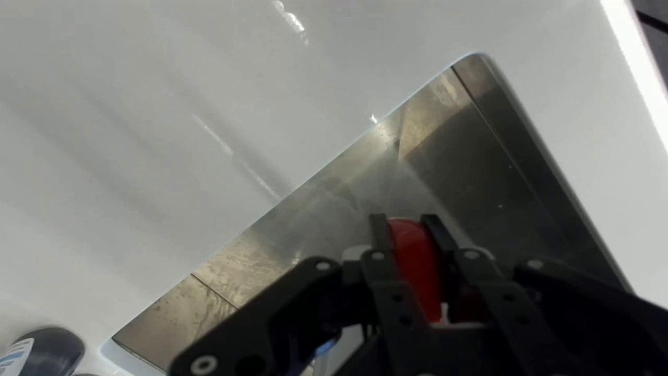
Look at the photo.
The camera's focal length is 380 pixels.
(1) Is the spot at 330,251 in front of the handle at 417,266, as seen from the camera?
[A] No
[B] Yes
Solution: A
